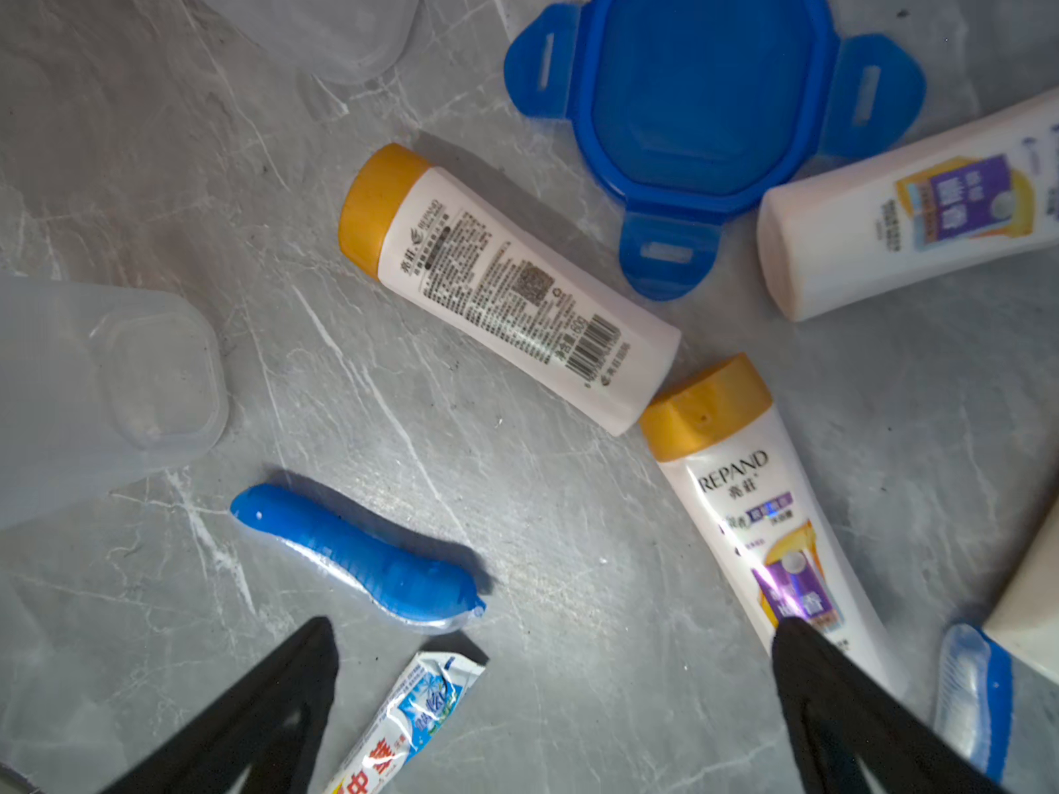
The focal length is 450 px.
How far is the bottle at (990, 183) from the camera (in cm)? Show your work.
True size ≈ 3.8 cm
Edge pixels: (969, 123), (1015, 253)
Apparent size = √((1015 − 969)² + (253 − 123)²) = 138 px
Depth = focal length × true size / apparent size = 450 × 3.8 / 138 = 12.4 cm
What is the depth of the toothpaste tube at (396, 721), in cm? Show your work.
True size ≈ 2.4 cm
Edge pixels: (379, 709), (426, 744)
Apparent size = √((426 − 379)² + (744 − 709)²) = 59 px
Depth = focal length × true size / apparent size = 450 × 2.4 / 59 = 18.3 cm
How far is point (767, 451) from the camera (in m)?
0.144
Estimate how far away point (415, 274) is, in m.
0.151
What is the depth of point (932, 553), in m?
0.163
